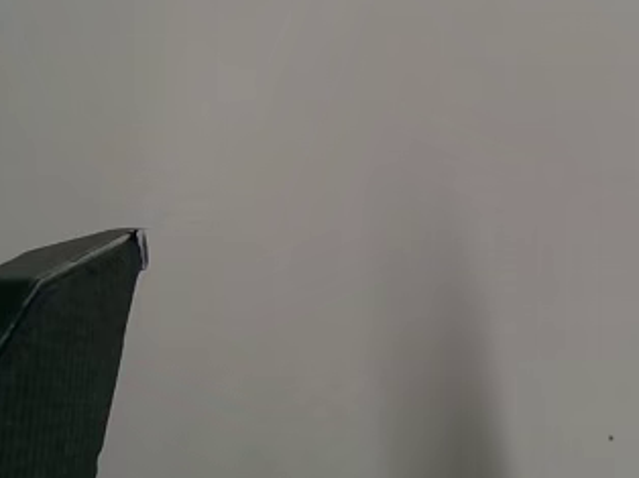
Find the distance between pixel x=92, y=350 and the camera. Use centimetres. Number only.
8.6
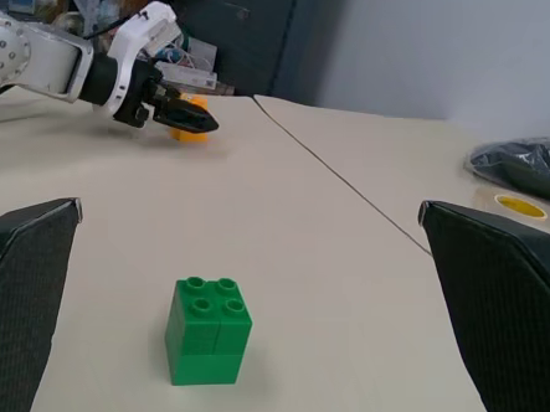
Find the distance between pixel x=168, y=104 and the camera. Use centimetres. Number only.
45.7
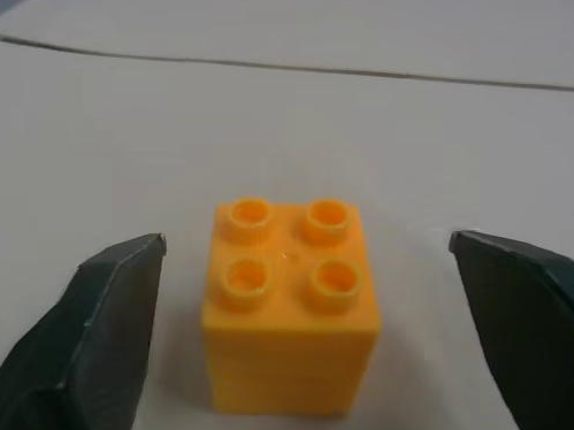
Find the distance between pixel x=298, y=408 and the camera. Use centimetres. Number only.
9.8
